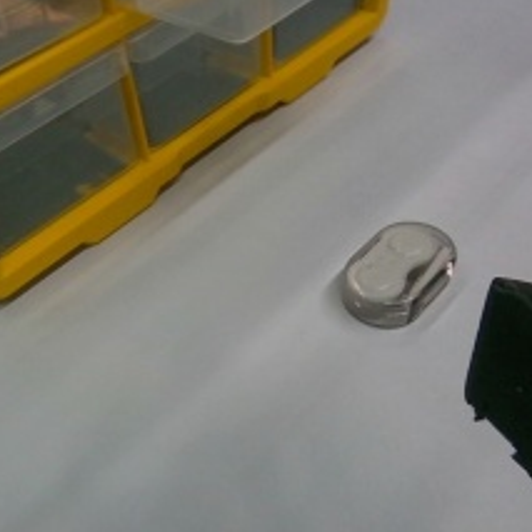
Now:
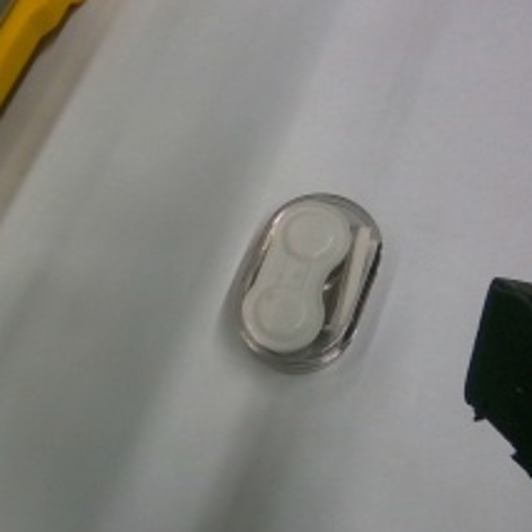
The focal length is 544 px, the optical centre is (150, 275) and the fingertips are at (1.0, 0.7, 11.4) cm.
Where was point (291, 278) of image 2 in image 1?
[387, 262]
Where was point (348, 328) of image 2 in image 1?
[414, 301]
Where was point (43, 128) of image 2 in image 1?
[242, 160]
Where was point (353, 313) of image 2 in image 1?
[420, 291]
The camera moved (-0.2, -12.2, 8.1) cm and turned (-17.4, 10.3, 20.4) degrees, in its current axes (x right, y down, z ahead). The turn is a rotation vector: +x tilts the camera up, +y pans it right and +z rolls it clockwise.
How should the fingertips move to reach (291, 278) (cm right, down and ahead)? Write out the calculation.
In image 1: (387, 262)
Lens distortion: small
Corrected for the turn = (387, 262) rotated by (17.4, -10.3, -20.4) degrees = (243, 31)
Disparity in y = 31 - 278 = -247 px
Pixels from centre = 31 - 275 = -244 px
Depth = (focal length * move down - pixels from centre * move ahead) / disparity = (544 * (-12.2) - (-244) * 8.1) / (-247) = (-6636.8 - (-1976.4)) / (-247) = -4660.4 / (-247) = 18.9 cm
Right of the camera = (x - centre x) * depth / focal length = (291 - 150) * 18.9 / 544 = 4.9 cm
Down from the camera = (y - centre y) * depth / focal length = (278 - 275) * 18.9 / 544 = 0.1 cm
Offset = (right, down, depth) - fingertips = (4.9, 0.1, 18.9) - (1.0, 0.7, 11.4) = (3.9, -0.6, 7.5) cm
Between the fingers? no
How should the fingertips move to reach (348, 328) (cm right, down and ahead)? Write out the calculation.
In image 1: (414, 301)
Lens distortion: small
Corrected for the turn = (414, 301) rotated by (17.4, -10.3, -20.4) degrees = (277, 62)
Disparity in y = 62 - 328 = -266 px
Pixels from centre = 62 - 275 = -213 px
Depth = (focal length * move down - pixels from centre * move ahead) / disparity = (544 * (-12.2) - (-213) * 8.1) / (-266) = (-6636.8 - (-1725.3)) / (-266) = -4911.5 / (-266) = 18.5 cm
Right of the camera = (x - centre x) * depth / focal length = (348 - 150) * 18.5 / 544 = 6.7 cm
Down from the camera = (y - centre y) * depth / focal length = (328 - 275) * 18.5 / 544 = 1.8 cm
Offset = (right, down, depth) - fingertips = (6.7, 1.8, 18.5) - (1.0, 0.7, 11.4) = (5.7, 1.1, 7.1) cm
Between the fingers? no
